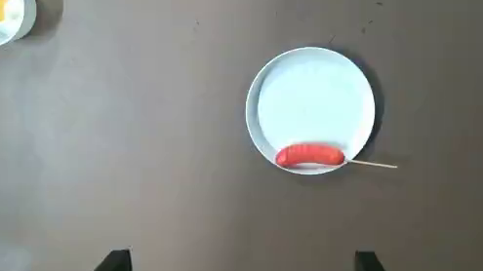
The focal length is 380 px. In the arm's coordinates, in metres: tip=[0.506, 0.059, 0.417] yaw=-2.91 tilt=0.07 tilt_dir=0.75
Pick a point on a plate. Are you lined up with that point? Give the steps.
Plate: pixel (309, 96)
Where the gripper would land: (279, 117)
Gap right in the picture ≈ 0.045 m
Gap up in the picture ≈ 0.033 m
Picture right, in the arm's axes = (cos(yaw), sin(yaw)) = (cos(-2.91), sin(-2.91)) = (-0.973, -0.230)
Picture up, in the arm's axes = (-sin(yaw), cos(yaw)) = (0.230, -0.973)
Move = gap right * picture right + gap up * picture up = 0.045 * (-0.973, -0.230) + 0.033 * (0.230, -0.973) = (-0.036, -0.042) m
New position = tip + move = (0.506, 0.059) + (-0.036, -0.042) = (0.470, 0.017) m
Distance to move = sqrt((-0.036)^2 + (-0.042)^2) = 0.055 m
Lined up (within 0.02 m)? 0.055 >= 0.02, so no
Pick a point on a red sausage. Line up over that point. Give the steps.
Red sausage: pixel (297, 154)
Where the gripper would land: (279, 117)
Gap right in the picture ≈ 0.026 m
Gap up in the picture ≈ -0.049 m
Picture right, in the arm's axes = (cos(yaw), sin(yaw)) = (cos(-2.91), sin(-2.91)) = (-0.973, -0.230)
Picture up, in the arm's axes = (-sin(yaw), cos(yaw)) = (0.230, -0.973)
Move = gap right * picture right + gap up * picture up = 0.026 * (-0.973, -0.230) + (-0.049) * (0.230, -0.973) = (-0.037, 0.042) m
New position = tip + move = (0.506, 0.059) + (-0.037, 0.042) = (0.469, 0.101) m
Distance to move = sqrt((-0.037)^2 + 0.042^2) = 0.056 m
Lined up before the move (within 0.02 m)? 0.056 >= 0.02, so no
